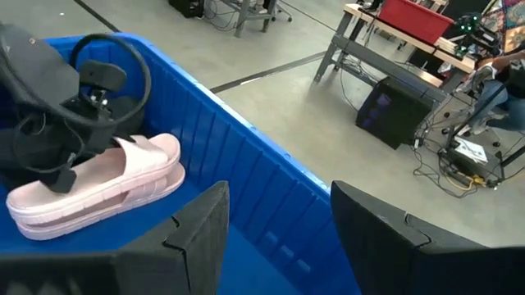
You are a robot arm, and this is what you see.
Query: To bring the strap at x=144, y=152 within the gripper's grasp, should the gripper travel toward the camera image's right side?
Result: no
Query: Which way, right or left, should the strap at x=144, y=152 be pushed, as seen from the camera, to bring it to the middle of the picture?
Result: right
